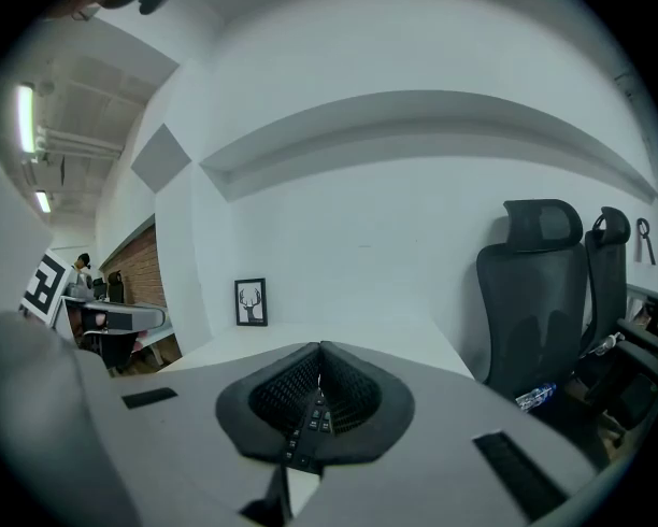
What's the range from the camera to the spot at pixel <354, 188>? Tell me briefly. Estimated at 20.6 inches.
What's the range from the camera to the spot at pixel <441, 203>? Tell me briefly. Estimated at 18.2 inches.
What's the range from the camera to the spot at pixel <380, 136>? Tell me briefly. Estimated at 18.7 inches.
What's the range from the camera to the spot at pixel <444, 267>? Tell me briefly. Estimated at 19.0 inches.
